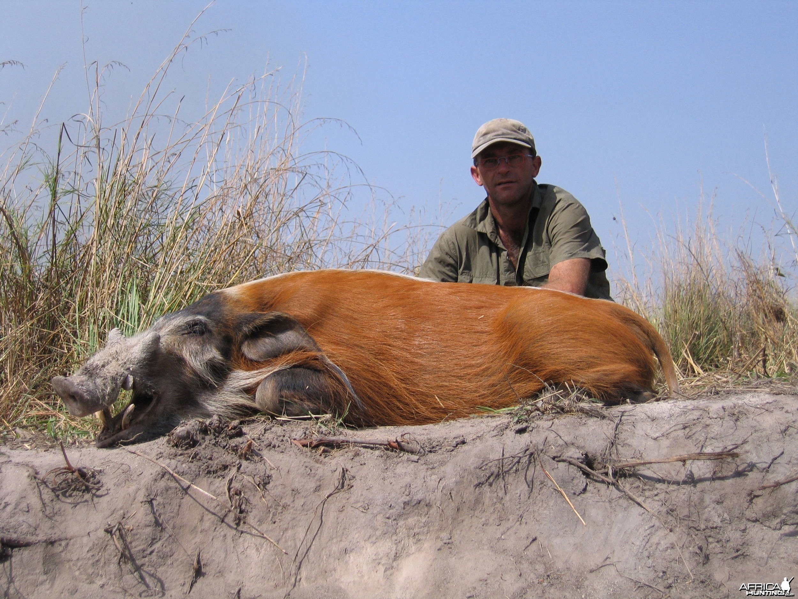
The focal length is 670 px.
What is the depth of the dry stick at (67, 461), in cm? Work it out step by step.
Endpoints: (59, 442), (75, 472)
Actual size ≈ 12.9 cm
Size in the image = √((75 - 59)² + (472 - 442)²) = 34 px
Depth = focal length × actual size / size in the image = 670 × 12.9 / 34 = 254.2 cm
